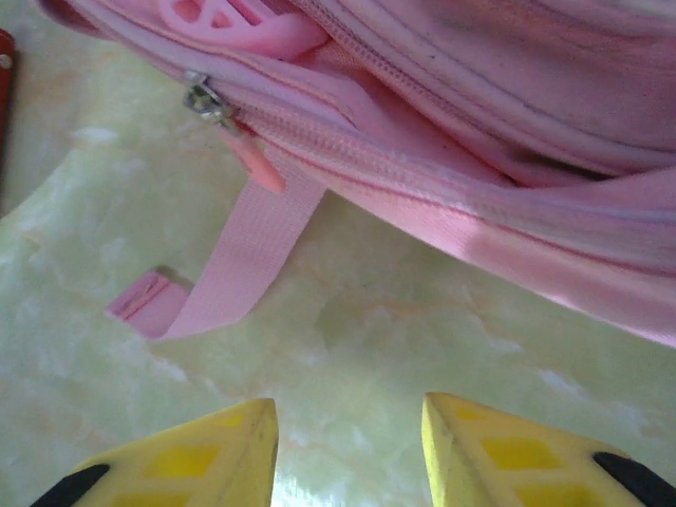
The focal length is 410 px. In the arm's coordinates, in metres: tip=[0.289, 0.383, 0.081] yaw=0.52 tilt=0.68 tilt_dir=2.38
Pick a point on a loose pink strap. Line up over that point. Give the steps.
Loose pink strap: at (227, 269)
Spot straight below the gripper: (386, 386)
Error right in the image ≈ -0.058 m
Error up in the image ≈ 0.045 m
Image right, in the arm's axes = (cos(yaw), sin(yaw)) = (cos(0.52), sin(0.52)) = (0.868, 0.497)
Image up, in the arm's axes = (-sin(yaw), cos(yaw)) = (-0.497, 0.868)
Move = error right × image right + error up × image up = -0.058 × (0.868, 0.497) + 0.045 × (-0.497, 0.868) = (-0.073, 0.010) m
Target = tip + move = (0.289, 0.383) + (-0.073, 0.010) = (0.216, 0.393) m
Length of the move = √((-0.073)² + 0.010²) = 0.074 m
Lined up already (within 0.02 m)? 0.074 ≥ 0.02, so no
